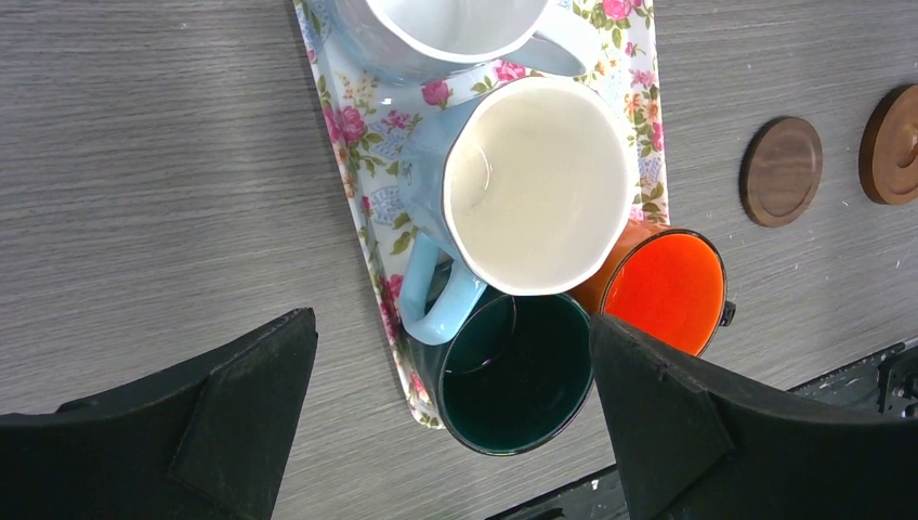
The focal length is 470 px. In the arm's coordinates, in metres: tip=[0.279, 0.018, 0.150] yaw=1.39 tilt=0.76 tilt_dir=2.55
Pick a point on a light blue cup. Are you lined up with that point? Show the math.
Light blue cup: pixel (530, 184)
Going straight down, the gripper lands at: (407, 282)
Offset right in the picture ≈ 0.071 m
Offset up in the picture ≈ 0.040 m
Picture right, in the arm's axes = (cos(yaw), sin(yaw)) = (cos(1.39), sin(1.39)) = (0.180, 0.984)
Picture up, in the arm's axes = (-sin(yaw), cos(yaw)) = (-0.984, 0.180)
Move = offset right × picture right + offset up × picture up = 0.071 × (0.180, 0.984) + 0.040 × (-0.984, 0.180) = (-0.027, 0.077) m
New position = tip + move = (0.279, 0.018) + (-0.027, 0.077) = (0.252, 0.095) m
Length of the move = √((-0.027)² + 0.077²) = 0.082 m
Lined up (within 0.02 m)? 0.082 ≥ 0.02, so no
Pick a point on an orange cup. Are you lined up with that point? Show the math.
Orange cup: pixel (661, 293)
Going straight down, the gripper lands at: (407, 282)
Offset right in the picture ≈ 0.168 m
Offset up in the picture ≈ -0.026 m
Picture right, in the arm's axes = (cos(yaw), sin(yaw)) = (cos(1.39), sin(1.39)) = (0.180, 0.984)
Picture up, in the arm's axes = (-sin(yaw), cos(yaw)) = (-0.984, 0.180)
Move = offset right × picture right + offset up × picture up = 0.168 × (0.180, 0.984) + (-0.026) × (-0.984, 0.180) = (0.056, 0.161) m
New position = tip + move = (0.279, 0.018) + (0.056, 0.161) = (0.335, 0.179) m
Length of the move = √(0.056² + 0.161²) = 0.170 m
Lined up (within 0.02 m)? 0.170 ≥ 0.02, so no
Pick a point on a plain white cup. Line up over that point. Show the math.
Plain white cup: pixel (455, 33)
Going straight down, the gripper lands at: (407, 282)
Offset right in the picture ≈ 0.051 m
Offset up in the picture ≈ 0.124 m
Picture right, in the arm's axes = (cos(yaw), sin(yaw)) = (cos(1.39), sin(1.39)) = (0.180, 0.984)
Picture up, in the arm's axes = (-sin(yaw), cos(yaw)) = (-0.984, 0.180)
Move = offset right × picture right + offset up × picture up = 0.051 × (0.180, 0.984) + 0.124 × (-0.984, 0.180) = (-0.113, 0.073) m
New position = tip + move = (0.279, 0.018) + (-0.113, 0.073) = (0.166, 0.091) m
Length of the move = √((-0.113)² + 0.073²) = 0.135 m
Lined up already (within 0.02 m)? 0.135 ≥ 0.02, so no
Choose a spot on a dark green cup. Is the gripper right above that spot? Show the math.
Dark green cup: pixel (514, 374)
Going straight down, the gripper lands at: (407, 282)
Offset right in the picture ≈ 0.082 m
Offset up in the picture ≈ -0.076 m
Picture right, in the arm's axes = (cos(yaw), sin(yaw)) = (cos(1.39), sin(1.39)) = (0.180, 0.984)
Picture up, in the arm's axes = (-sin(yaw), cos(yaw)) = (-0.984, 0.180)
Move = offset right × picture right + offset up × picture up = 0.082 × (0.180, 0.984) + (-0.076) × (-0.984, 0.180) = (0.090, 0.067) m
New position = tip + move = (0.279, 0.018) + (0.090, 0.067) = (0.369, 0.085) m
Length of the move = √(0.090² + 0.067²) = 0.112 m
Lined up (within 0.02 m)? 0.112 ≥ 0.02, so no
